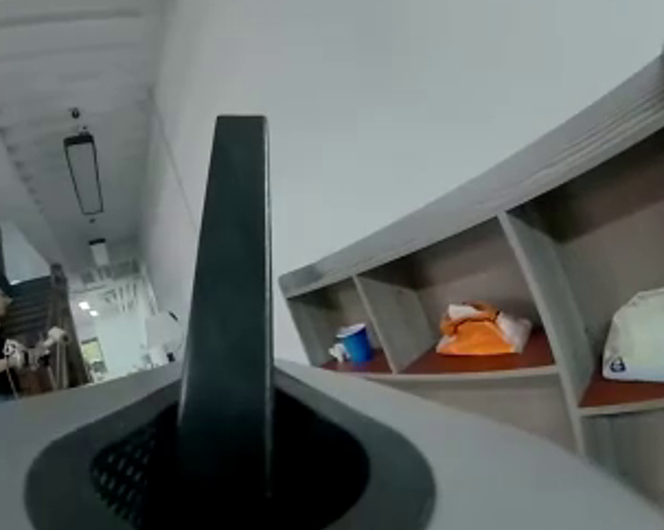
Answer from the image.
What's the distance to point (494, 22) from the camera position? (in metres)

0.418 metres

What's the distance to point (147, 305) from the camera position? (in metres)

4.479 metres

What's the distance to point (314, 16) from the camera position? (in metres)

0.661 metres

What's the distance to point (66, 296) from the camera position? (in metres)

3.611 metres

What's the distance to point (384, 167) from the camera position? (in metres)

0.689 metres

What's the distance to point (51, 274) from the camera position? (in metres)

3.344 metres

